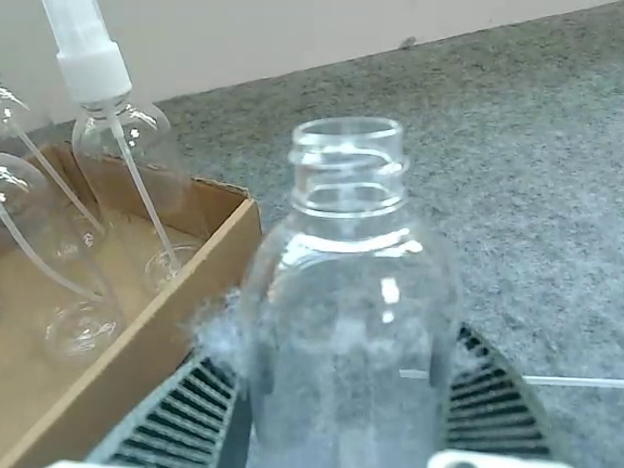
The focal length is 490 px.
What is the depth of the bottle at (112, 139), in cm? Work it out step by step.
Real size ≈ 3.9 cm
Edge pixels: (76, 157), (163, 115)
Size in the image = √((163 − 76)² + (157 − 115)²) = 97 px
Depth = focal length × real size ÷ size in the image = 490 × 3.9 ÷ 97 = 19.7 cm
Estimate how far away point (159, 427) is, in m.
0.10
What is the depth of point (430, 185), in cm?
29.1
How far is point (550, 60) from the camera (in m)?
0.38
